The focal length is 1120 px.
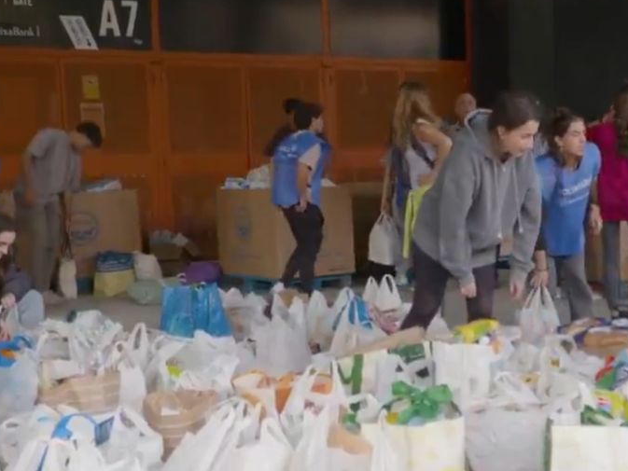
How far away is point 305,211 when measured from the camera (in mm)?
7557

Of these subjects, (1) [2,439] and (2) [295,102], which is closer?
(1) [2,439]

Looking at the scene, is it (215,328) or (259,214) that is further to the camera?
(259,214)

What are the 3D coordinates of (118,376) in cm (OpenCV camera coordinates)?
(-68, 49, 391)

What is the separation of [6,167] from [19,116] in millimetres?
431

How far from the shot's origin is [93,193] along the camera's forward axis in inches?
353

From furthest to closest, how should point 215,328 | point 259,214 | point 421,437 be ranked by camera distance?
1. point 259,214
2. point 215,328
3. point 421,437

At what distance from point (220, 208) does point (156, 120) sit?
42.9 inches

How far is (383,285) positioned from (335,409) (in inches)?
101

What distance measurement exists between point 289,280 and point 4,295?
2853 mm

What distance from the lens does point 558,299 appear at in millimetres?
7350

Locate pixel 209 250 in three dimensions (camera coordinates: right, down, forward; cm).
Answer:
(-91, 13, 986)

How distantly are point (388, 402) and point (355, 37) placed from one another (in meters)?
7.62

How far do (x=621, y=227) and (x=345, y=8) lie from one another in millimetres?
3833

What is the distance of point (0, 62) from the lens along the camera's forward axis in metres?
8.93

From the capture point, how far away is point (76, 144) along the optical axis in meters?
8.43

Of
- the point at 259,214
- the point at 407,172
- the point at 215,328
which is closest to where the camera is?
the point at 215,328

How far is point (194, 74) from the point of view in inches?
386

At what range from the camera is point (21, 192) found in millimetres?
8074

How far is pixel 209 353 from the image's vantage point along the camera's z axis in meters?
4.37

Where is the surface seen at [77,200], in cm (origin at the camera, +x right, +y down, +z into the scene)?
(-185, -27, 890)

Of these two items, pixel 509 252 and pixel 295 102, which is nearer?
pixel 509 252

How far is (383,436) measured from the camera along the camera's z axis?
9.33 ft
